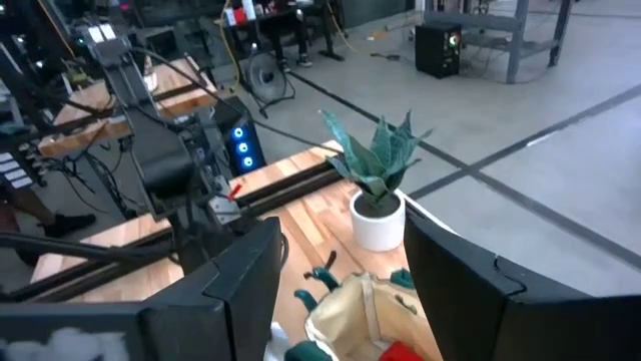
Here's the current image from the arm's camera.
For point x=411, y=49 and point x=343, y=329, whose distance to the camera is larger?
Point x=411, y=49 is further away.
Which has the larger depth value, point x=205, y=248 or point x=359, y=40?
Point x=359, y=40 lies farther out.
What's the depth of point x=434, y=256 in this frame?
It's 86 mm away.
What's the range from the camera to point x=351, y=78?
It's 3868 mm away.
How far would I have to move to get from point x=411, y=49 to point x=351, y=78 in a straight line?
~1092 mm
distance from point x=343, y=329 to point x=359, y=40?
Straight line: 5241 mm.
